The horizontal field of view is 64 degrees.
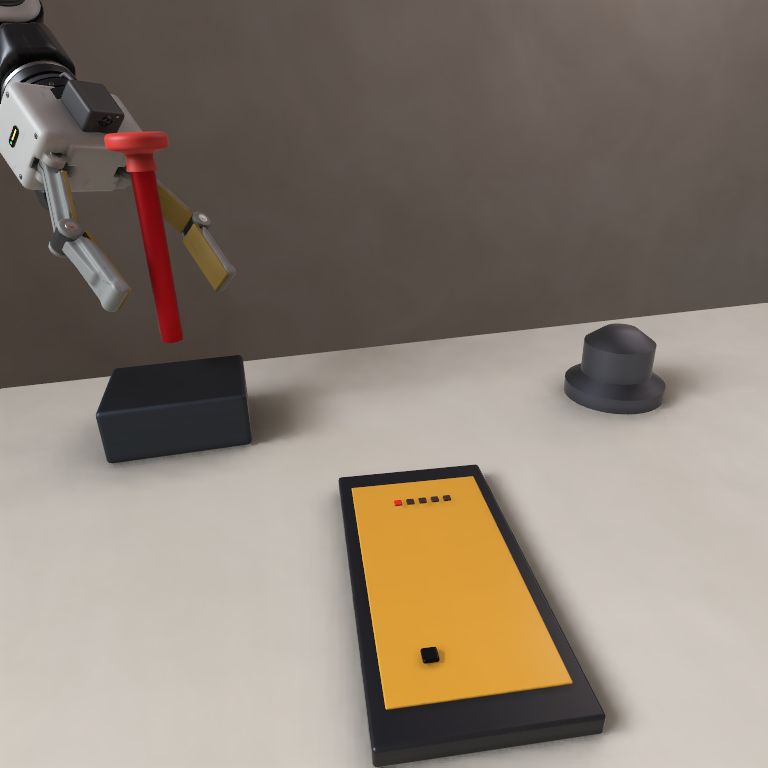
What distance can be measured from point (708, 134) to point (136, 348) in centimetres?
253.6

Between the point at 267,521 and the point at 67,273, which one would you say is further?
the point at 67,273

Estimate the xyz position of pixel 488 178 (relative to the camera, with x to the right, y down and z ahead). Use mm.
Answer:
(419, -825, 2457)

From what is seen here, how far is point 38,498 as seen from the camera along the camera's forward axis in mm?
431

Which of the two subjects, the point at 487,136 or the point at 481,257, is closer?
the point at 487,136

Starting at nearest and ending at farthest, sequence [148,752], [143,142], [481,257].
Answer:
[148,752] → [143,142] → [481,257]

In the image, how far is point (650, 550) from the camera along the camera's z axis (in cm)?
36.7

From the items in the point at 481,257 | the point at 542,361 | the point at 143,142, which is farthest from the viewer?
the point at 481,257

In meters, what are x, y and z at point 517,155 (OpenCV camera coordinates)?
(0.534, -0.914, 2.447)

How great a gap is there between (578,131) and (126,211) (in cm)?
177.3

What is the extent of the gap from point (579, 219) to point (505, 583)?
8.389 feet

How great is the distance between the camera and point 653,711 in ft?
0.891

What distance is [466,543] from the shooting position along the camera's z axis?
0.357 m

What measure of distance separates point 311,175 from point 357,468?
2.034 m

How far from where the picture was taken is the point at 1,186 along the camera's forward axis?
6.781 feet

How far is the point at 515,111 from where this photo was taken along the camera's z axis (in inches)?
93.48

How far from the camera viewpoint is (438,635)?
0.971 ft

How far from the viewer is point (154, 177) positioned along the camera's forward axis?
460 millimetres

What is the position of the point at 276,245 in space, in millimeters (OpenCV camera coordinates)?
(-415, -535, 2364)

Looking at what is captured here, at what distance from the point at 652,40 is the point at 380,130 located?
1137 mm

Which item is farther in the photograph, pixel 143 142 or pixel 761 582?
pixel 143 142

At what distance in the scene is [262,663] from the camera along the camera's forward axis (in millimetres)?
300

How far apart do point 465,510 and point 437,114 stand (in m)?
2.220
